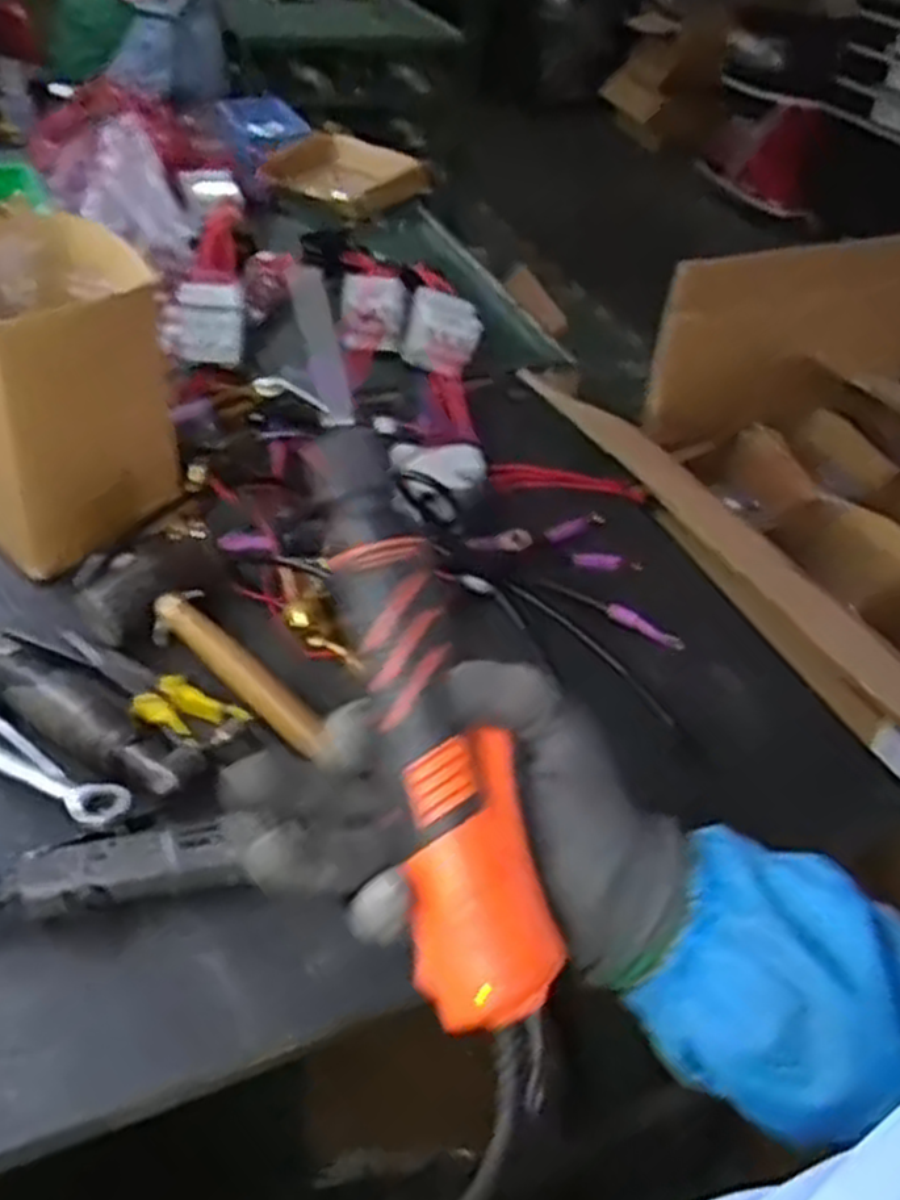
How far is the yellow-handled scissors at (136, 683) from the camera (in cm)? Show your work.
Opposite edges: (7, 629), (237, 743)
Actual span across the line of sight ≈ 17.6 cm
Span in pixels = √((237 − 7)² + (743 − 629)²) = 257 px
Focal length ≈ 1050 px
Depth = focal length × actual span / span in pixels = 1050 × 17.6 / 257 = 71.9 cm
